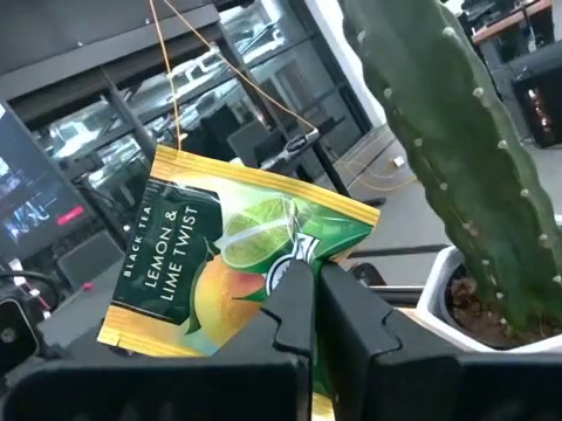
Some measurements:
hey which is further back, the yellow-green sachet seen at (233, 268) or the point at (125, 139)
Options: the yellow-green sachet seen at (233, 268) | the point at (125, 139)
the point at (125, 139)
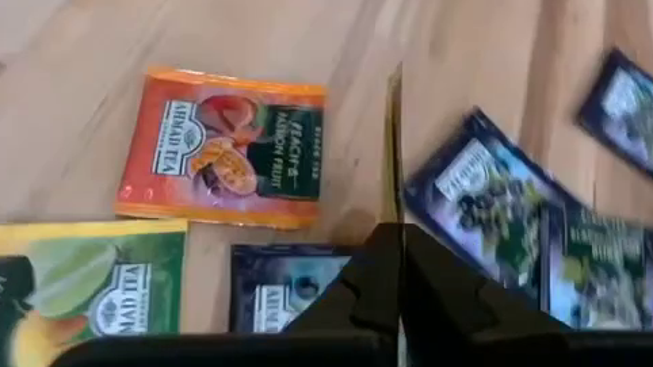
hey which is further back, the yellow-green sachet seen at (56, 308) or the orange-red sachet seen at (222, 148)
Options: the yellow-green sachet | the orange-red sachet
the orange-red sachet
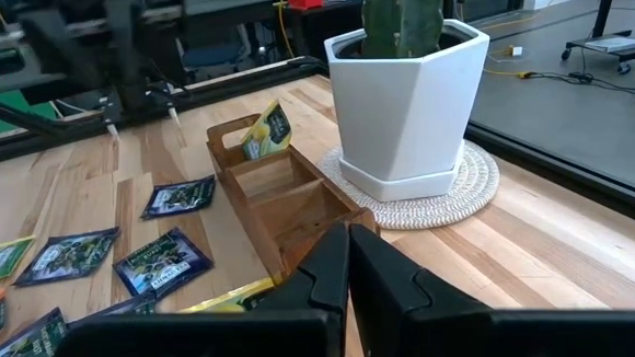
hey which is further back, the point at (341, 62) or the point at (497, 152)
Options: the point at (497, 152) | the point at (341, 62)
the point at (497, 152)
